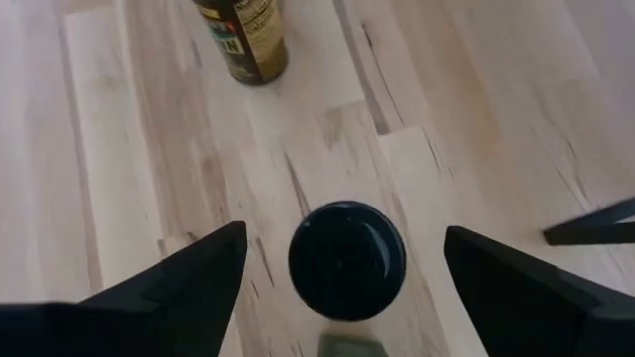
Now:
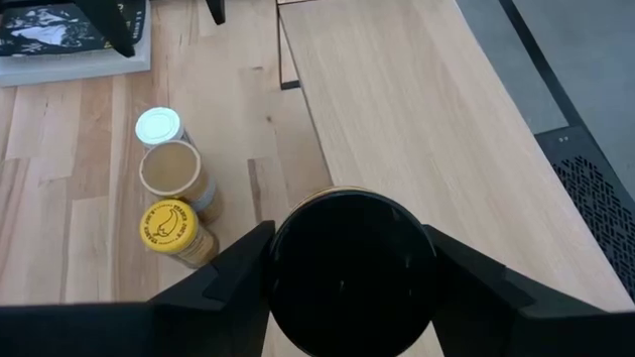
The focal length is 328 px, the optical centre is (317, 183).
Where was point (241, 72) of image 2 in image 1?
out of view
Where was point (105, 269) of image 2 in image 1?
[128, 100]
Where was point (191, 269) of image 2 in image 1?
[250, 88]
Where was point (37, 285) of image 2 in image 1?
[42, 129]
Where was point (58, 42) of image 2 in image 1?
out of view
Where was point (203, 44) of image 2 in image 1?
out of view
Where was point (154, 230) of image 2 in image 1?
out of view
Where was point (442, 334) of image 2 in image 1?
on the gripper
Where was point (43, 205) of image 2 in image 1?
[24, 24]
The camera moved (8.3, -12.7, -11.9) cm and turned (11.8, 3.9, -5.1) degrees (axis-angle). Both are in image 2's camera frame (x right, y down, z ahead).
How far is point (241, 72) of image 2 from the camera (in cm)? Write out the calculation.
In image 1: out of view, so can't triangulate
Depth by eye ≈ 49.8 cm
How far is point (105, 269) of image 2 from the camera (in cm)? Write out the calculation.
In image 1: (128, 100)
Lens distortion: small
Corrected for the turn = (128, 100) rotated by (-11.8, -3.9, 5.1) degrees = (110, 150)
Parallax in y = 150 − 269 = -119 px
Pixels from centre = 150 − 183 = -33 px
Depth = (focal length × move down − pixels from centre × move ahead) ÷ parallax = (328 × (-12.7) − (-33) × (-11.9)) ÷ (-119) = (-4165.6 − 392.7) ÷ (-119) = -4558.3 ÷ (-119) = 38.3 cm
